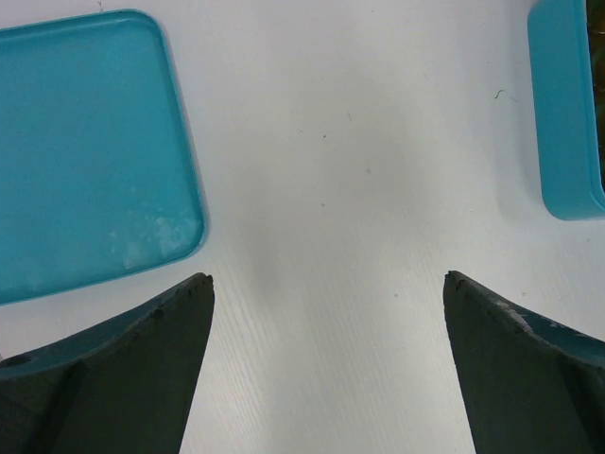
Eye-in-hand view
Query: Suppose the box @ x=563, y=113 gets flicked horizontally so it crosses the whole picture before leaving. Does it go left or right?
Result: Left.
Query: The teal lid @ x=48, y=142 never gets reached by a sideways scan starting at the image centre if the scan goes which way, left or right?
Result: Right.
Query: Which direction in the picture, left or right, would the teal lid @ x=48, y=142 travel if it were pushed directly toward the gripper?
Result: Right.
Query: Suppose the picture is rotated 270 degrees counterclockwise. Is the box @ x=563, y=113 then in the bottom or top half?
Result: Bottom.
